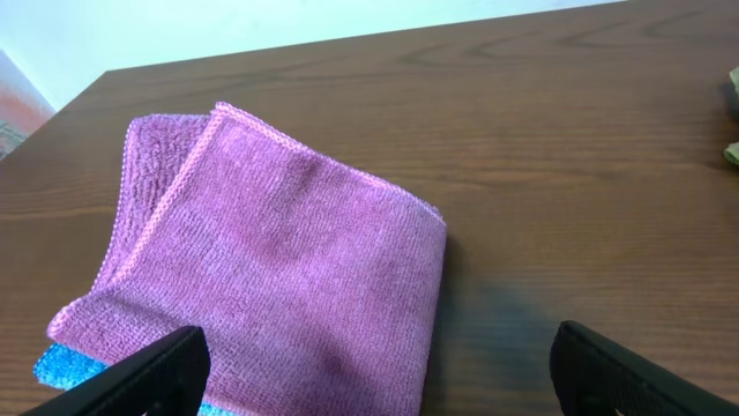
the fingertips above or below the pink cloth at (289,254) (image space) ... below
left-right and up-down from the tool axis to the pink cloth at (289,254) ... 0.038 metres left; 0.023 metres down
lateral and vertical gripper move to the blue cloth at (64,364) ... 0.141 metres left; 0.066 metres down
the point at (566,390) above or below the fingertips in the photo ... below
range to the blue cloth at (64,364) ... 0.170 metres
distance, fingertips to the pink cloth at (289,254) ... 0.088 metres
